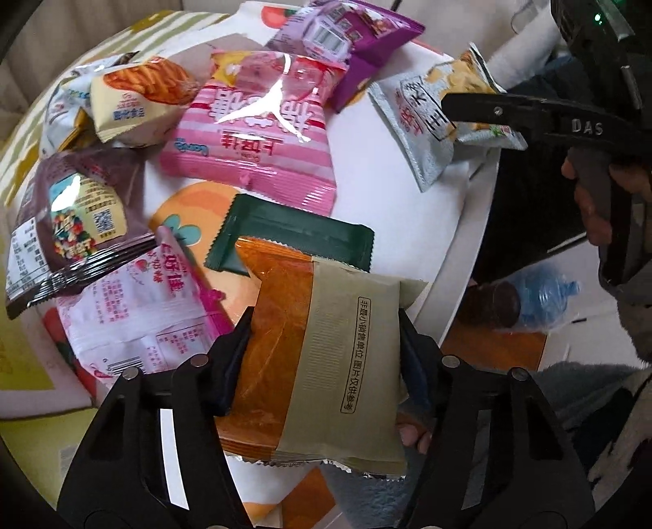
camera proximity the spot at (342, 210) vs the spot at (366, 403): The spot at (366, 403).
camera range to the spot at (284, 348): 86 millimetres.
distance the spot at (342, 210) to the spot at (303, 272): 107 millimetres.
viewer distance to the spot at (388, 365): 88 millimetres.
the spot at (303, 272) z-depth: 105 millimetres.
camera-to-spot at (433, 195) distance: 222 millimetres.
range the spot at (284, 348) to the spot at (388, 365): 40 millimetres.
